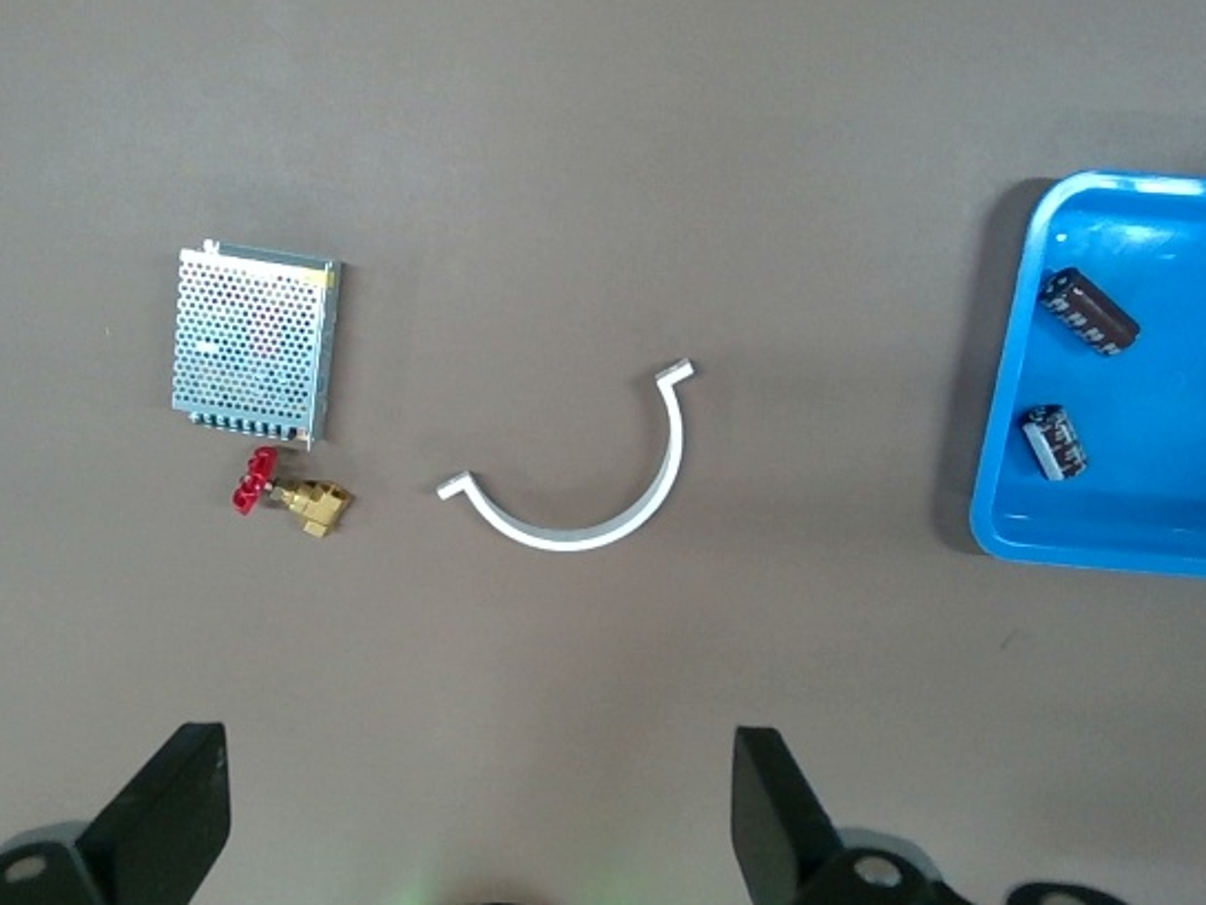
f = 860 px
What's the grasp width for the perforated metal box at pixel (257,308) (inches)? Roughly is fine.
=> 4 in.
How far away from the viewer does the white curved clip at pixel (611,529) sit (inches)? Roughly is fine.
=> 24 in.
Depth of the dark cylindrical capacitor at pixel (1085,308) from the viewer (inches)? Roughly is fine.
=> 22 in.
